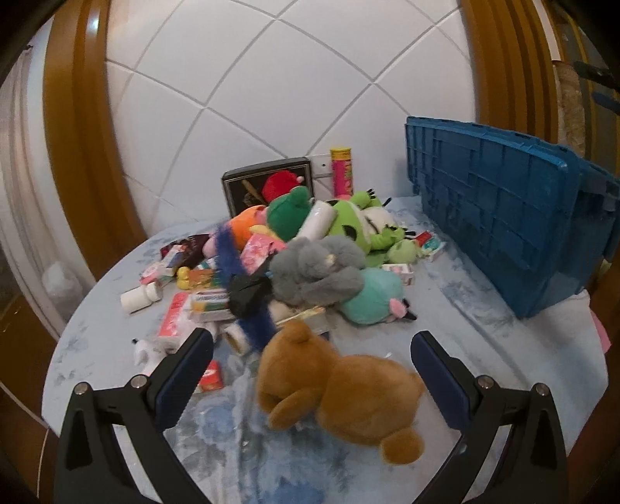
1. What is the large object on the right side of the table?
It is a blue plastic crate.
2. the depth at the brown teddy bear located at 341,392? In cm, please.
19.4
3. Can you tell me whether point 349,170 or the desk located at 484,330 is closer to the camera?
desk located at 484,330
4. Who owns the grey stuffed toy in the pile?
The photo doesn't show who owns it, so I can't tell.
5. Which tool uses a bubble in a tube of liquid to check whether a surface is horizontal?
A spirit level uses a bubble in liquid to show whether a surface is horizontal.
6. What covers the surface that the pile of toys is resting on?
The toys are resting on a pale blue and white patterned cloth.
7. Which is at a greater distance from the camera, point 289,232 or point 202,425?
point 289,232
